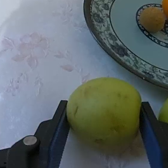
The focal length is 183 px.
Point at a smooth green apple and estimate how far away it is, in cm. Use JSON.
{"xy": [104, 114], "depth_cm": 9.1}
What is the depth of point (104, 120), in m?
0.091
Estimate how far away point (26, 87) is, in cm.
13.1
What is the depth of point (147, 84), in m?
0.145
